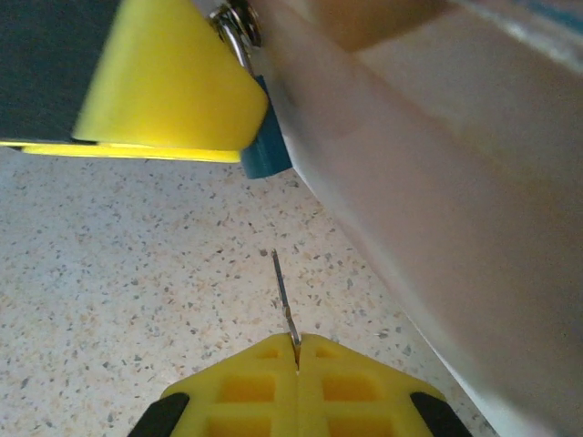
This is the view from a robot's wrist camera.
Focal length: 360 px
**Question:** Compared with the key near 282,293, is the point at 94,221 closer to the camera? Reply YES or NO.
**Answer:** NO

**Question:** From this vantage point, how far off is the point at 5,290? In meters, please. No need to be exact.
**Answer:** 0.21m

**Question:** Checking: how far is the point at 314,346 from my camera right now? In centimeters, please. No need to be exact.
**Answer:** 8cm

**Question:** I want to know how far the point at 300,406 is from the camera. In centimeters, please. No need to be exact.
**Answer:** 6cm

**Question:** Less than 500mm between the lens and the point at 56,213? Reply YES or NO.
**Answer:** YES

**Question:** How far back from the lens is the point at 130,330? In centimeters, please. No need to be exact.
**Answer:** 17cm

